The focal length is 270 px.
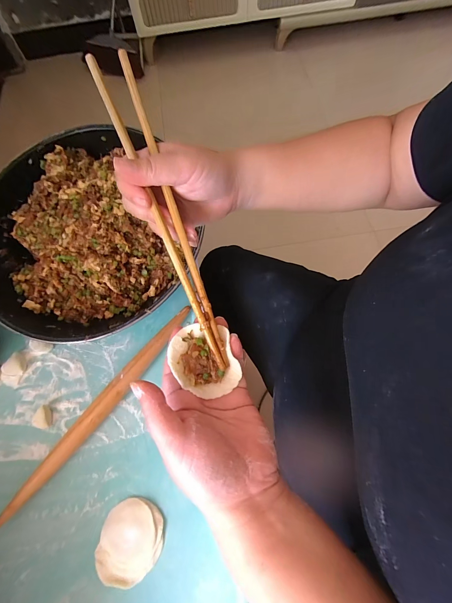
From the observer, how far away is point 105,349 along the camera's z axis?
390 millimetres

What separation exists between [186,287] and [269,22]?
2047mm

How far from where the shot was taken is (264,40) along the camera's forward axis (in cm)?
160.0

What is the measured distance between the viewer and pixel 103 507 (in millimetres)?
320

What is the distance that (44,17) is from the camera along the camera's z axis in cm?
163.4

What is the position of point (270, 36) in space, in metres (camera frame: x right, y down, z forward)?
(0.259, -1.548, 1.586)

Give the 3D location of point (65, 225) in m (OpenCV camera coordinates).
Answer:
(-0.221, -0.105, 0.373)

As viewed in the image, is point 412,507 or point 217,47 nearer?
point 412,507

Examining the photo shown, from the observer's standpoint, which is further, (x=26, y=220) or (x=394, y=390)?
(x=26, y=220)

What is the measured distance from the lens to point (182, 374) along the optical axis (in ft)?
0.730

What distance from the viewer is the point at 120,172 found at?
0.665ft

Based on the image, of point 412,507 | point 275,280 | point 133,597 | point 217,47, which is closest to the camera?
point 412,507

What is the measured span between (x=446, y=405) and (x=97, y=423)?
1.156 feet

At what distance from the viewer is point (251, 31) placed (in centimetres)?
156.2

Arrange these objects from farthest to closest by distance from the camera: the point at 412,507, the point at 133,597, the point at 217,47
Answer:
1. the point at 217,47
2. the point at 133,597
3. the point at 412,507

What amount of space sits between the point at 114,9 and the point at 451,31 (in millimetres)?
1963

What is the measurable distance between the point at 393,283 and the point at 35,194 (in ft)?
1.505

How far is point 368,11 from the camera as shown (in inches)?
59.57

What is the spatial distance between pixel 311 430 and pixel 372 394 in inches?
4.68

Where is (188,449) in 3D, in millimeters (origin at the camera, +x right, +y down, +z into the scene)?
(-23, 92, 169)

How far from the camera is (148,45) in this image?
1.604 metres

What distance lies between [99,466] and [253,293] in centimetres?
32.5

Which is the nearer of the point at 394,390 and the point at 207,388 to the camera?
the point at 394,390
